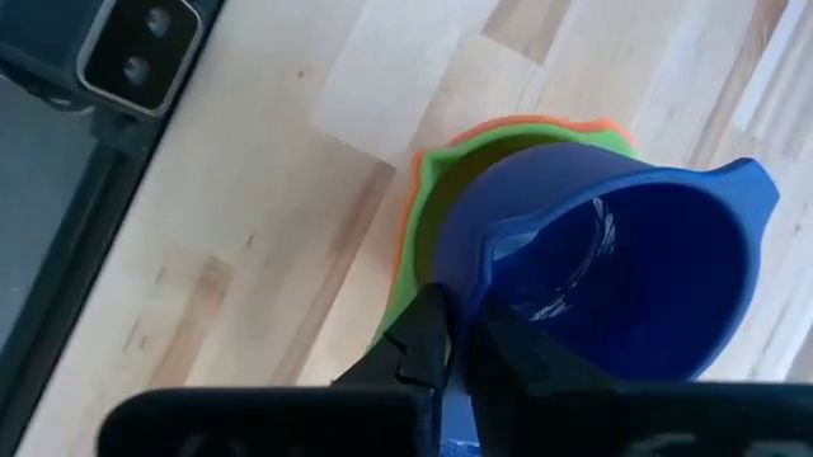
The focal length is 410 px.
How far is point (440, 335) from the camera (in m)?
0.075
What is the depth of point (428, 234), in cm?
12.8
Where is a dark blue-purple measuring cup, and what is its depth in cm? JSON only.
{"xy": [600, 240], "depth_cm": 13.5}
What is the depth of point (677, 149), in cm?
19.3
